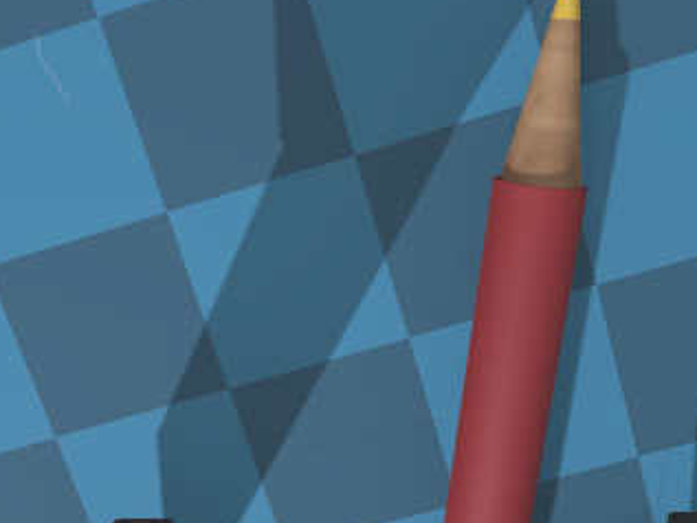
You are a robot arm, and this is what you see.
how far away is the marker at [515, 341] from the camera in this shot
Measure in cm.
11.0 centimetres.

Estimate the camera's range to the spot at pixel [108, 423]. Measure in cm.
Around 12.7 centimetres.

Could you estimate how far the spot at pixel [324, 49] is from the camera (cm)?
That's 11.4 centimetres.

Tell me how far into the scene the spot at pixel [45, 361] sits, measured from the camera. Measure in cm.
It's about 12.4 centimetres away.

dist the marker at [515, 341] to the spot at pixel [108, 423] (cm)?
I'd say 6.6 centimetres.

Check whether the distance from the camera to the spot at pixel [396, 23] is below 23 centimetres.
yes

